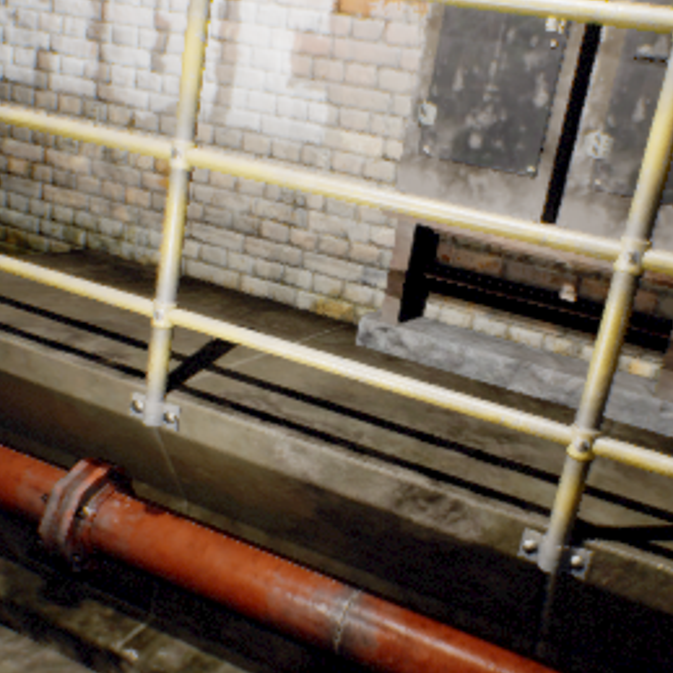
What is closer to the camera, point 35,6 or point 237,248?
point 237,248

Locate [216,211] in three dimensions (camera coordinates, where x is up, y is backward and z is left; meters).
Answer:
(0.59, -4.00, 0.56)

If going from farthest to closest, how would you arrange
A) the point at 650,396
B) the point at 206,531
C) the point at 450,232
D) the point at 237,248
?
the point at 237,248 > the point at 450,232 > the point at 650,396 > the point at 206,531

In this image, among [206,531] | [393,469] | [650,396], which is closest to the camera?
[393,469]

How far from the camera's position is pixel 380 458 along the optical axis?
234 centimetres

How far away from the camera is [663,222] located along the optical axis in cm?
284

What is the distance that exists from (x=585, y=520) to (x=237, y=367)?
131 centimetres

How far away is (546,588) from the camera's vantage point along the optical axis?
7.10 feet

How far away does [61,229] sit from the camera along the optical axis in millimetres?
4453

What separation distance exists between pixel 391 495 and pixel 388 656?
0.49m

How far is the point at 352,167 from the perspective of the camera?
12.0ft

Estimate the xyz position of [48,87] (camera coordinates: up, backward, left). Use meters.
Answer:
(1.26, -4.32, 1.45)

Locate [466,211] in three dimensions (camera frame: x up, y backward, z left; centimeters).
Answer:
(30, -201, -32)

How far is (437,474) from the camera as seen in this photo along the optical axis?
7.53 feet

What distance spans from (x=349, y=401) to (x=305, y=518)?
0.43 metres

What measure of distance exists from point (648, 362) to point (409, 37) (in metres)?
1.64

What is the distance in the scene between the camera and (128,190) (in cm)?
421

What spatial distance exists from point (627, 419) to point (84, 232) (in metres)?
2.87

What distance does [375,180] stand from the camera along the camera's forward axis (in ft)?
11.9

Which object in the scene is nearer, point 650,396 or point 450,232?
point 650,396

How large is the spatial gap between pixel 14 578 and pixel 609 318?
2268 millimetres

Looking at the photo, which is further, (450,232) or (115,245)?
(115,245)

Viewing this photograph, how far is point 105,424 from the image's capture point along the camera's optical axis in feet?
9.04
